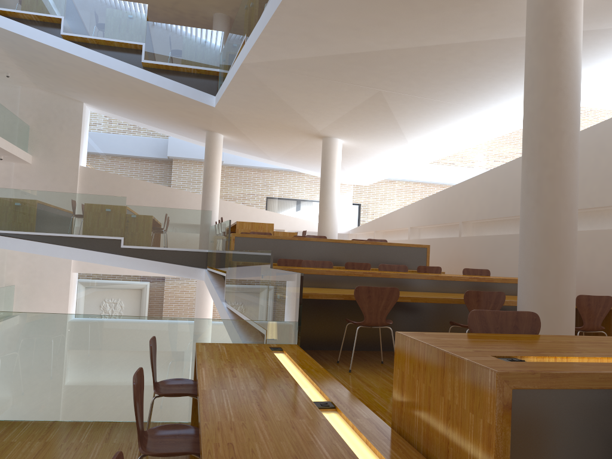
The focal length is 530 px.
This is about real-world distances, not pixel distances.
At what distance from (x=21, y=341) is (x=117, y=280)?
435 inches

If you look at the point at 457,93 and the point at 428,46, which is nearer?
the point at 428,46

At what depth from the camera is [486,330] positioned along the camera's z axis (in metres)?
2.54

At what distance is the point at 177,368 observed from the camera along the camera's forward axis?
3940 mm

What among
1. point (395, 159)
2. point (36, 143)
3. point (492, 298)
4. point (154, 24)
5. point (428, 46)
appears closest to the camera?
point (492, 298)

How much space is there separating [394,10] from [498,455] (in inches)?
182

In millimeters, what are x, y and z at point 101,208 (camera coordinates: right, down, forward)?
(-3824, -397, 9930)

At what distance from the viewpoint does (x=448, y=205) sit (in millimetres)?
9618

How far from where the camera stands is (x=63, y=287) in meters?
13.8

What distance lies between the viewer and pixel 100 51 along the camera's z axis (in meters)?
10.3

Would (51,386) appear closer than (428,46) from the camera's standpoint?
Yes

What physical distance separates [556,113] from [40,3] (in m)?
9.54

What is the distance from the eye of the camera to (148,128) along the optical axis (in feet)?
48.3

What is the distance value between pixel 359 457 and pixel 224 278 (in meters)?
7.93

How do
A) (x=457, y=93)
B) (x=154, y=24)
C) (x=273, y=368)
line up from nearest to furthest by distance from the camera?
(x=273, y=368) < (x=457, y=93) < (x=154, y=24)

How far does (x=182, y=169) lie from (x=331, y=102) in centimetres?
732

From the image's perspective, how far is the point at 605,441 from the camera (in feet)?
5.11

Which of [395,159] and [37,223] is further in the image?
[395,159]

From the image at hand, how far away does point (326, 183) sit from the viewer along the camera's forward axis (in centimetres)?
1115

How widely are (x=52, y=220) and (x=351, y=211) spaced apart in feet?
28.3

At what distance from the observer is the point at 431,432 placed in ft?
6.06

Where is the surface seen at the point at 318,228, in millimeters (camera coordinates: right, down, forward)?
(272, -32, 11216)

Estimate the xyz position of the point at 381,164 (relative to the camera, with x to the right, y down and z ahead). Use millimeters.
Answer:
(1837, -1588, 12978)
